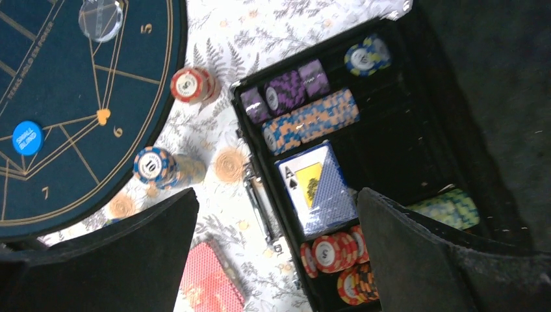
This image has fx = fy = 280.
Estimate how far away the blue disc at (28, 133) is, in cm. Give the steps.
Actual span ≈ 5.1 cm
Endpoints: (28, 121), (28, 155)
Span in the image = 155 - 121 = 34 px
Depth = focal length * actual span / span in the image = 280 * 5.1 / 34 = 42.0 cm
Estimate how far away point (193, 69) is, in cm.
32.7
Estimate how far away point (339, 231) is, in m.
0.321
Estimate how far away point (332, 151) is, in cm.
31.8
